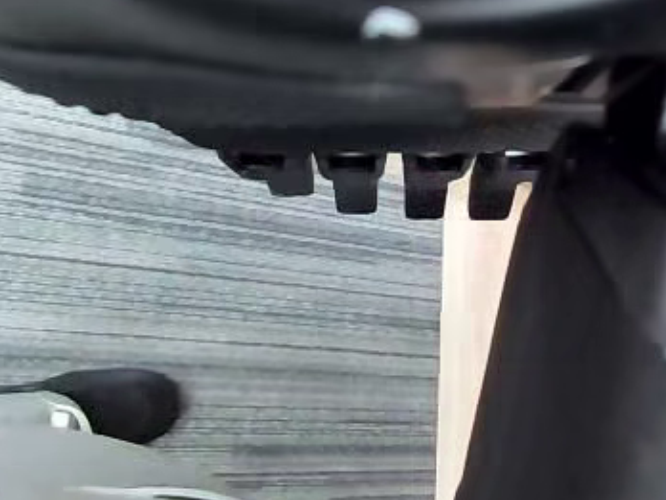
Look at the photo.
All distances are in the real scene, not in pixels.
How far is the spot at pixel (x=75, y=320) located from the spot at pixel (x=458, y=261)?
approx. 41 centimetres
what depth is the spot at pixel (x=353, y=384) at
approx. 65 centimetres
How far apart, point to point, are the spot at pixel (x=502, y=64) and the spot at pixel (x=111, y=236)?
approx. 57 centimetres
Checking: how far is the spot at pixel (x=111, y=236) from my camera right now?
approx. 58 centimetres
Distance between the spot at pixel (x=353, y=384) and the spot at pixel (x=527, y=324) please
approx. 61 centimetres
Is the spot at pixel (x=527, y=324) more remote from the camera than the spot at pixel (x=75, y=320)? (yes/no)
no
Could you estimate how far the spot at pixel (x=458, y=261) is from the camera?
approx. 68 centimetres
